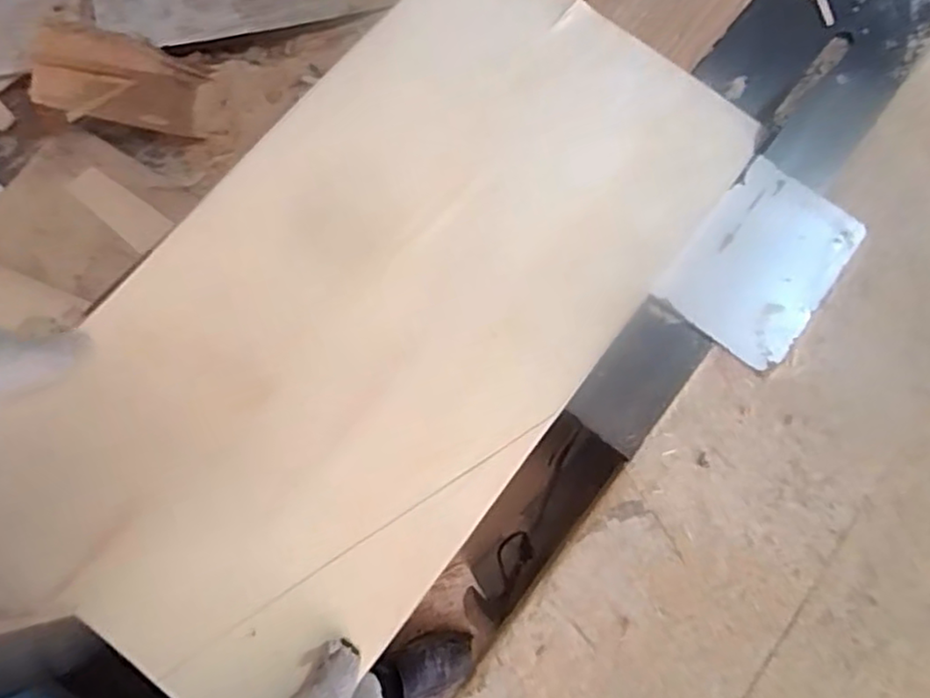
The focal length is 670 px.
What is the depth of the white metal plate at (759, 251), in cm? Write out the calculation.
Edges: (815, 193), (709, 338)
Real size ~ 14.8 cm
Apparent size = sqrt((815 - 709)**2 + (338 - 193)**2) = 180 px
Distance = focal length * real size / apparent size = 670 * 14.8 / 180 = 55.1 cm
